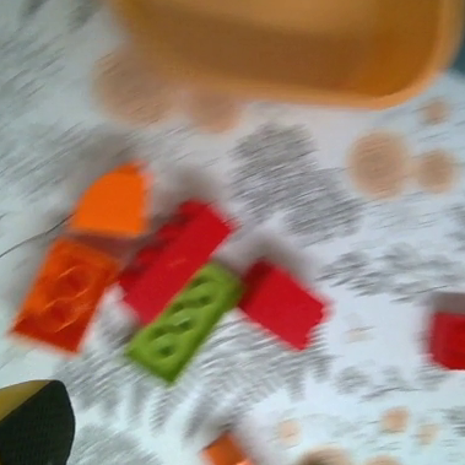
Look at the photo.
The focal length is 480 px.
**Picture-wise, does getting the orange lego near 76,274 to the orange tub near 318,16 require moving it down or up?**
up

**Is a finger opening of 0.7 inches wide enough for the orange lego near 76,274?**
no

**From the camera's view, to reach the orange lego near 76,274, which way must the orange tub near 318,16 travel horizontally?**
left

